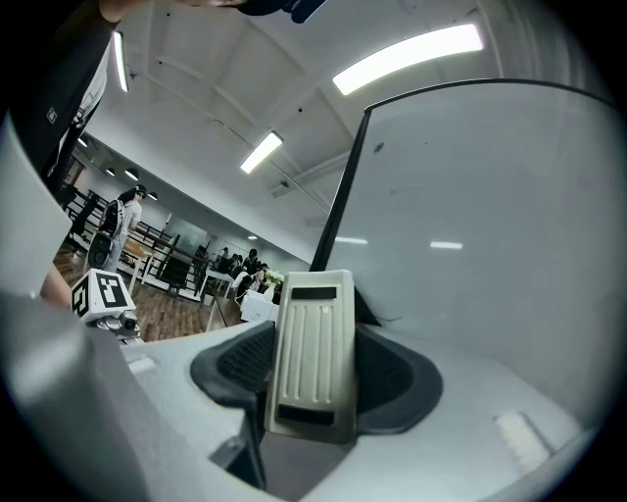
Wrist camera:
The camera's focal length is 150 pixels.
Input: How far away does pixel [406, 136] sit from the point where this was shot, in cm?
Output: Depth: 17.1 cm.
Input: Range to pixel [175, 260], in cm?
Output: Depth: 340.9 cm.
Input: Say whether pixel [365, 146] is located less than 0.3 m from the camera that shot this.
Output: Yes.
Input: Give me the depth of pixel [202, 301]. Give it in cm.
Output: Roughly 343.8 cm.
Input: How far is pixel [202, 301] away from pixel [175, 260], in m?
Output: Just about 1.466 m.
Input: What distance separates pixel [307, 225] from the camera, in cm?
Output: It's about 566.6 cm away.
